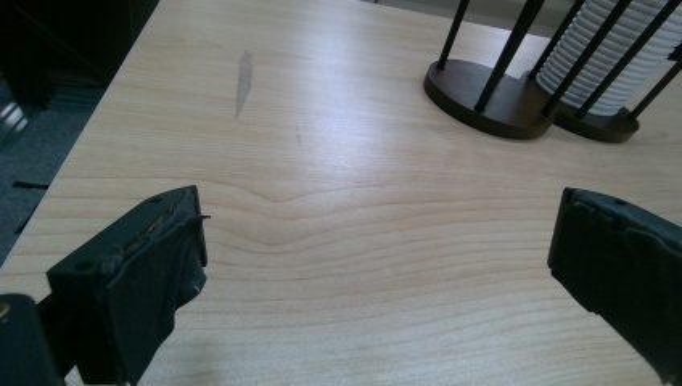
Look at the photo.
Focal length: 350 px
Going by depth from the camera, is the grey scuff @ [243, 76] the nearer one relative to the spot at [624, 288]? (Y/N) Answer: N.
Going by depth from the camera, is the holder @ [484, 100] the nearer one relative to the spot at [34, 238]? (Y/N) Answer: N.
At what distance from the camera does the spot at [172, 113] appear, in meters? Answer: 0.194 m.
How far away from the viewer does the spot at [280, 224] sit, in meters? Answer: 0.154 m.
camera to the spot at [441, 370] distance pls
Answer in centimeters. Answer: 12.2 cm.
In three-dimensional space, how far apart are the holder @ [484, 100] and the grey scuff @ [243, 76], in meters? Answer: 0.172 m.
